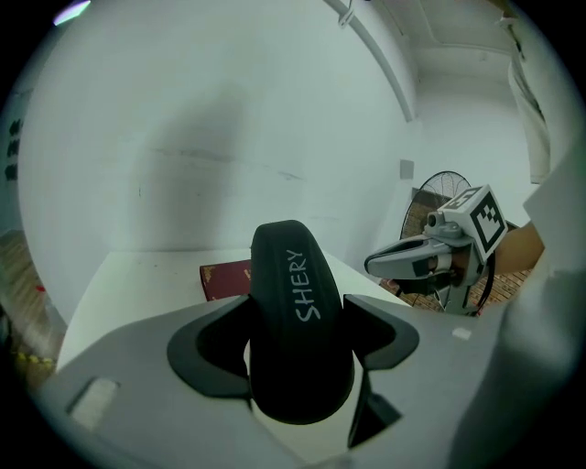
Input: Depth of the point at (349, 121) from the viewer? (Unit: inches) Tell me briefly.
Output: It's about 21.1 inches away.
Input: Next: the black case or the point at (306, 125), which is closer to the camera? Tell me briefly. Write "null" for anything that's not in the picture.
Output: It looks like the black case is nearer.
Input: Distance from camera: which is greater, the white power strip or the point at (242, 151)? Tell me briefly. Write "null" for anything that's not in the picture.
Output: null
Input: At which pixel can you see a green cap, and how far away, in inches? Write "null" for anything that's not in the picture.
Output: null
